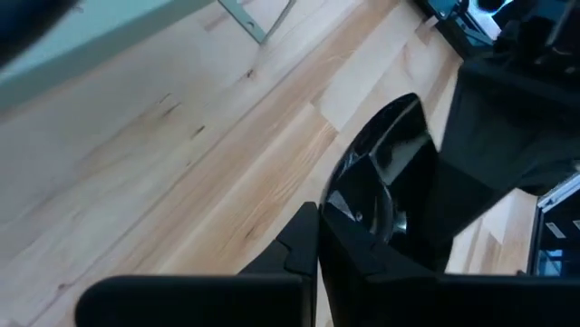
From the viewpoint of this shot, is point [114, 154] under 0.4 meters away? yes
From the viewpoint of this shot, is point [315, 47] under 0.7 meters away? yes
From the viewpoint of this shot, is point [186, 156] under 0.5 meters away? yes
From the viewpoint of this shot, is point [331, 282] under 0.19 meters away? yes
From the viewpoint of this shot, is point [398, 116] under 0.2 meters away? yes
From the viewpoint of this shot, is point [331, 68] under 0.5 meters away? yes
